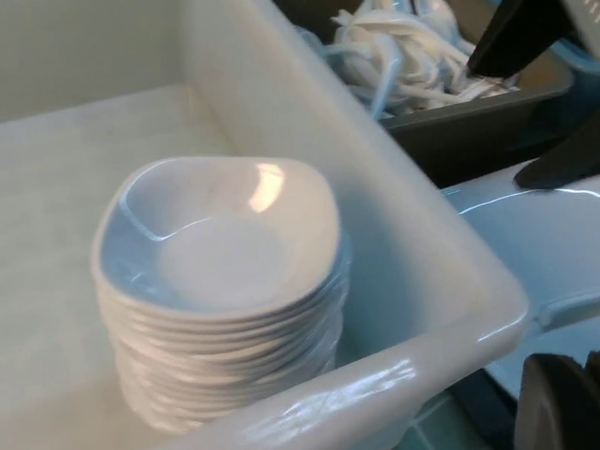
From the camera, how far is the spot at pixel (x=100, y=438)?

roughly 426mm

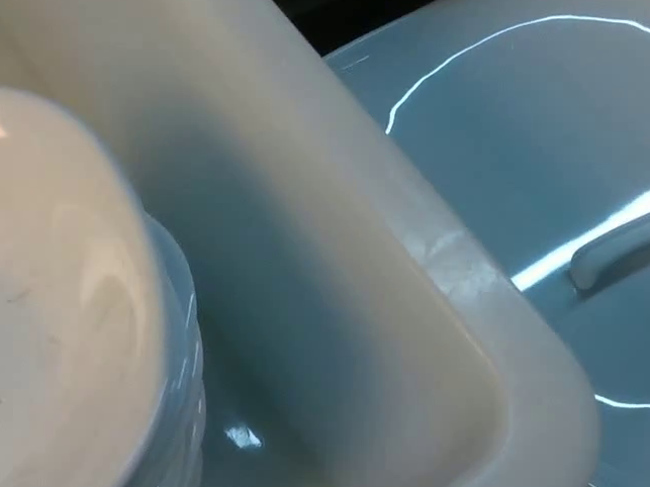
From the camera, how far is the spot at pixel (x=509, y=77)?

roughly 414mm

